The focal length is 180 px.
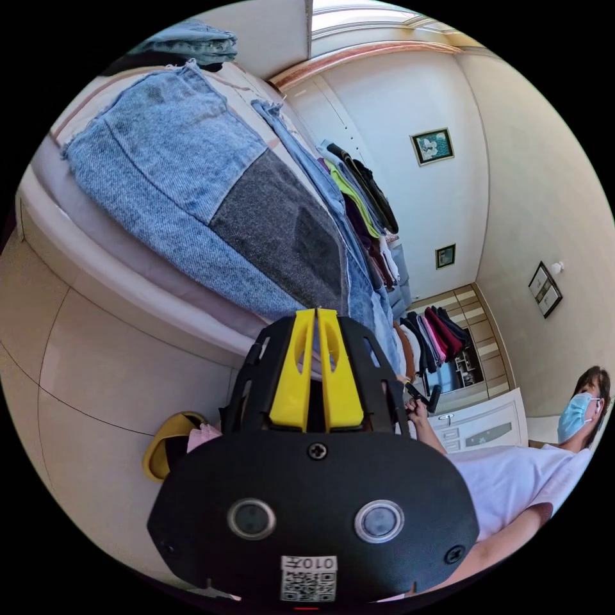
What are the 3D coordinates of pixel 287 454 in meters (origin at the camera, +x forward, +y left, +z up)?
(0.045, 0.007, -0.043)

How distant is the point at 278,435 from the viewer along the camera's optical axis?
1.96 inches

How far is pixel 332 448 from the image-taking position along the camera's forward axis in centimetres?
4.6

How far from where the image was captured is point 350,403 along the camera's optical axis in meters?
0.066

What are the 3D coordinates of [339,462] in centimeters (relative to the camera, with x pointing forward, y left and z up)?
(4.3, -0.8, -4.4)

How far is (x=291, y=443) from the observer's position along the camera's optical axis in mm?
48

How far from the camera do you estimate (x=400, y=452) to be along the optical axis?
0.043 meters

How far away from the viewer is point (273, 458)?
4.4 cm

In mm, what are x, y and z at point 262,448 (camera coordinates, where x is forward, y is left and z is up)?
(46, 15, -42)

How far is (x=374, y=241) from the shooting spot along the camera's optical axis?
100.2cm

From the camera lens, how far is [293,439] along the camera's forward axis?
4.9 cm

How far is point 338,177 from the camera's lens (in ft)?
2.261
